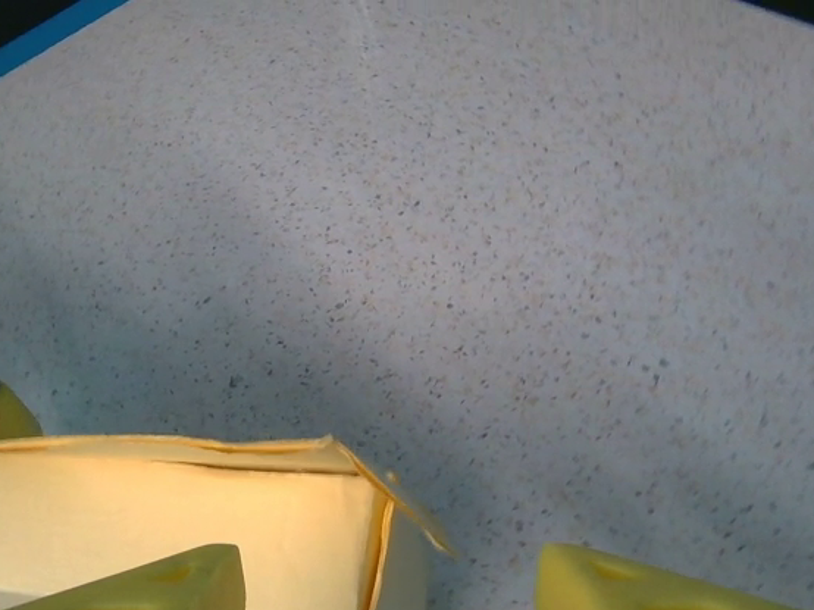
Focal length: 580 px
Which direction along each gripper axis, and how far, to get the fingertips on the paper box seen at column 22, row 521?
103 millimeters to the left, then 41 millimeters down, then 57 millimeters forward
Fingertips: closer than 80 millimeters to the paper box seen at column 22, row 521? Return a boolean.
False
